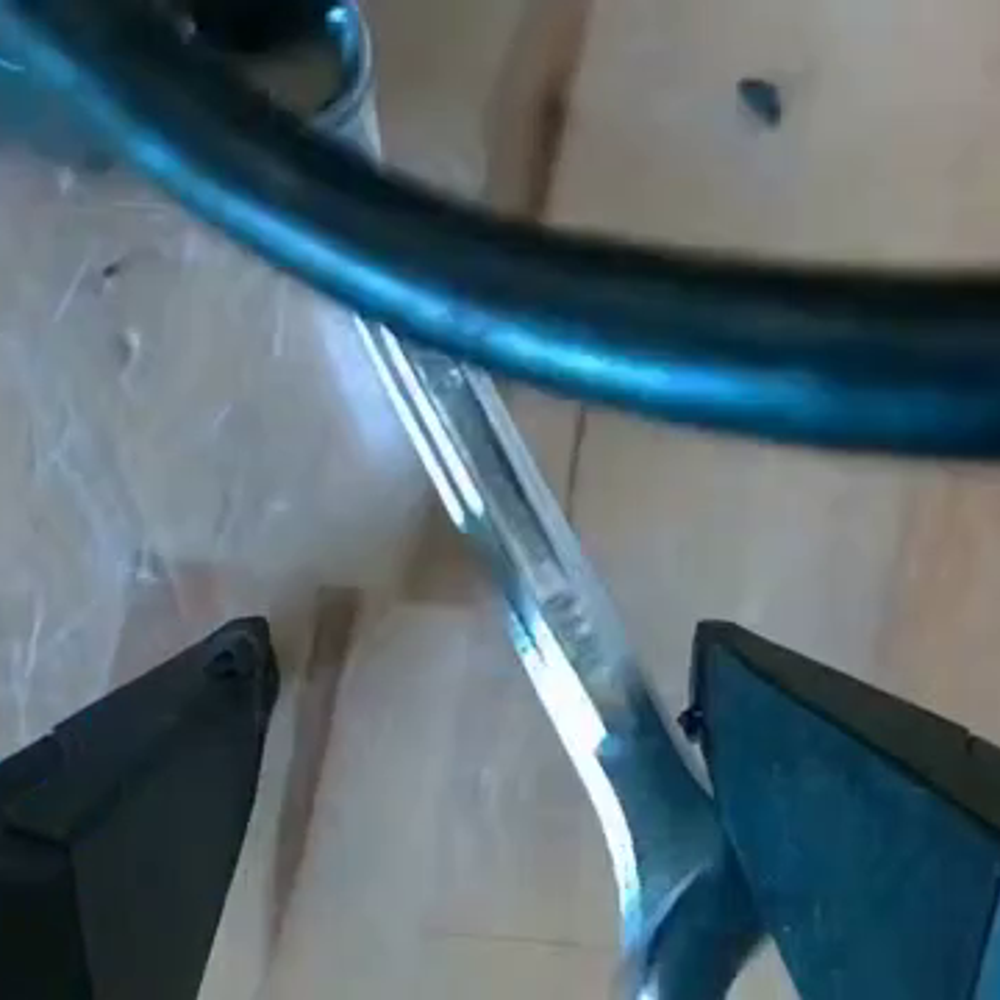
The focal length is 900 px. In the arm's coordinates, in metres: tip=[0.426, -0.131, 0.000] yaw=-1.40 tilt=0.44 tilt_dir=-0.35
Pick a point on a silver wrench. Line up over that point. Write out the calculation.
Silver wrench: pixel (529, 601)
Where the gripper would land: (475, 657)
Error right in the image ≈ 0.005 m
Error up in the image ≈ 0.008 m
Image right, in the arm's axes = (cos(yaw), sin(yaw)) = (cos(-1.40), sin(-1.40)) = (0.170, -0.985)
Image up, in the arm's axes = (-sin(yaw), cos(yaw)) = (0.985, 0.170)
Move = error right × image right + error up × image up = 0.005 × (0.170, -0.985) + 0.008 × (0.985, 0.170) = (0.009, -0.004) m
Goal = tip + move = (0.426, -0.131) + (0.009, -0.004) = (0.435, -0.135) m
Distance to move = √(0.009² + (-0.004)²) = 0.010 m
Lined up to begin with (within 0.02 m)? 0.010 < 0.02, so yes
